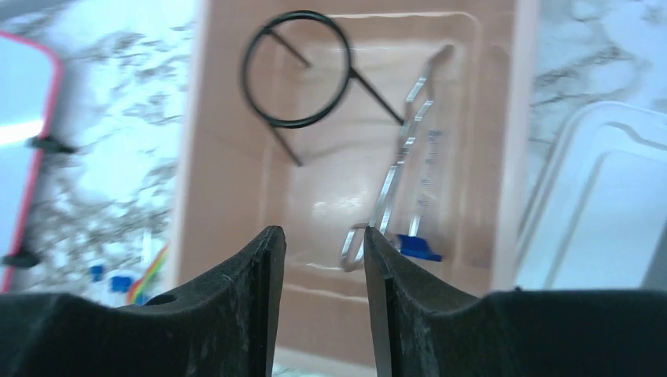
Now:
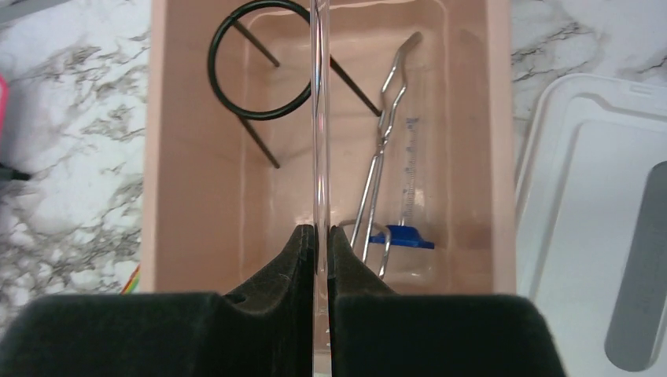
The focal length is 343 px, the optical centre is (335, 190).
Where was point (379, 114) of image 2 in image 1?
[402, 123]
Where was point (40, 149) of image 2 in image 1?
[85, 126]
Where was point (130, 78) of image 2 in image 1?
[169, 66]
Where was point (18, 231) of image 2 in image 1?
[61, 199]
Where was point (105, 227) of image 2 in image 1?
[136, 204]
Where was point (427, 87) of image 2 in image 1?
[453, 101]
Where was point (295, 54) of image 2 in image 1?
[327, 57]
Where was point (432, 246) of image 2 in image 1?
[440, 259]
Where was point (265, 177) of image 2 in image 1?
[287, 175]
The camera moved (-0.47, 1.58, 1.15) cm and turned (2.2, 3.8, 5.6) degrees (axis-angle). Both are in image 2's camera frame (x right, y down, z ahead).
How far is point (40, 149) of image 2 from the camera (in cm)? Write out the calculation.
Same point in image 1: (85, 126)
Lens distortion: small
With the camera's turn undone = (85, 126) rotated by (-2.2, -3.8, -5.6) degrees = (45, 163)
Shift in y = 163 - 149 = 14 px
Pixels from centre = 163 - 190 = -27 px
Depth = (focal length * move down - pixels from centre * move ahead) / shift = (343 * 1.58 - (-27) * 1.15) / 14 = (541.94 - (-31.05)) / 14 = 572.99 / 14 = 40.9 cm
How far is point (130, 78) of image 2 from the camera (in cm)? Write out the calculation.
Same point in image 1: (169, 66)
Lens distortion: small
With the camera's turn undone = (169, 66) rotated by (-2.2, -3.8, -5.6) degrees = (131, 95)
Shift in y = 95 - 78 = 17 px
Pixels from centre = 95 - 190 = -95 px
Depth = (focal length * move down - pixels from centre * move ahead) / shift = (343 * 1.58 - (-95) * 1.15) / 17 = (541.94 - (-109.25)) / 17 = 651.19 / 17 = 38.3 cm
